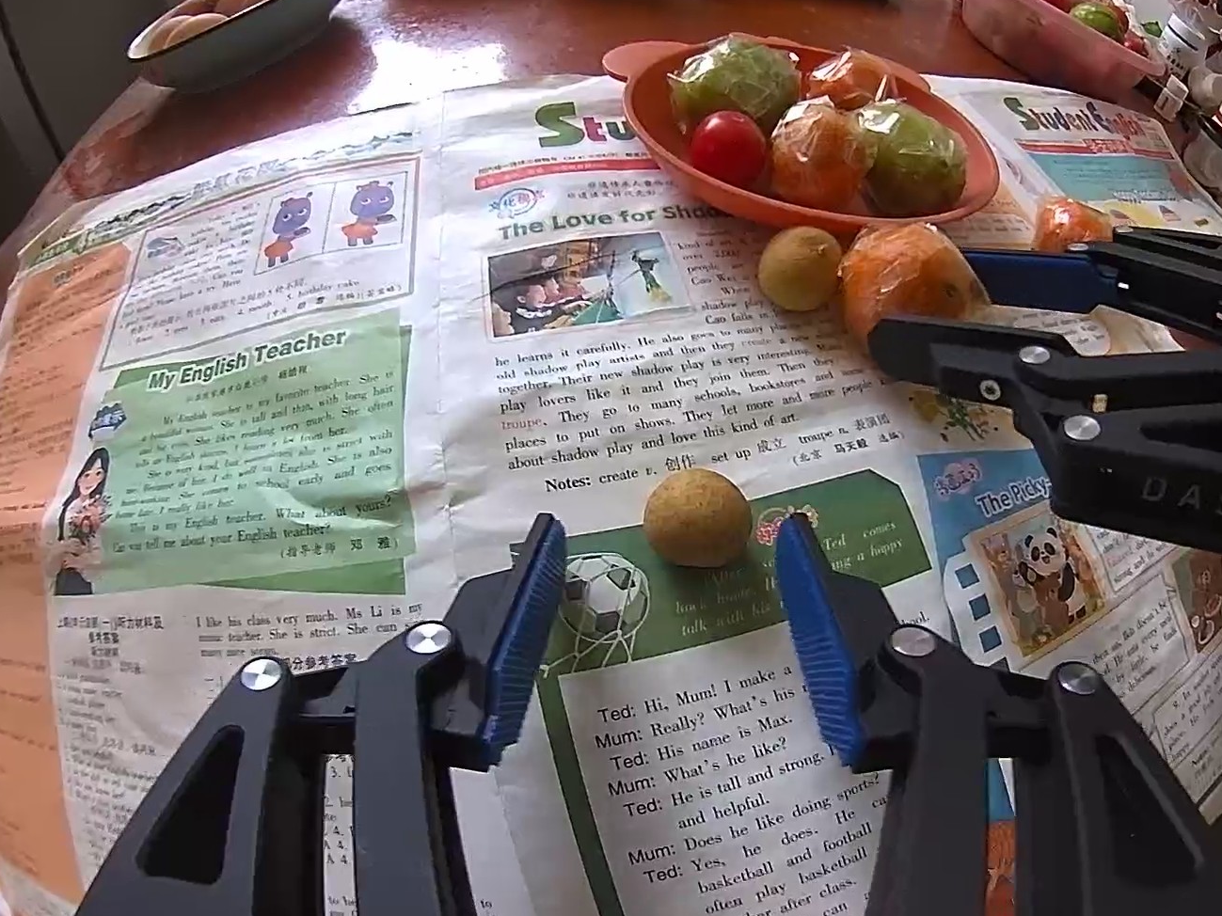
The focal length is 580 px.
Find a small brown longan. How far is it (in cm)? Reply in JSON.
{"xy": [696, 520], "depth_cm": 12.2}
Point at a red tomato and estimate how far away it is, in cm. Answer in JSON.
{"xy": [727, 146], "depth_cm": 18.6}
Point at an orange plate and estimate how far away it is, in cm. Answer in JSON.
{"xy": [644, 66], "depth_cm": 21.1}
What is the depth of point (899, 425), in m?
0.162
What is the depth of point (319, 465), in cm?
13.7
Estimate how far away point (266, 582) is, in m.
0.117
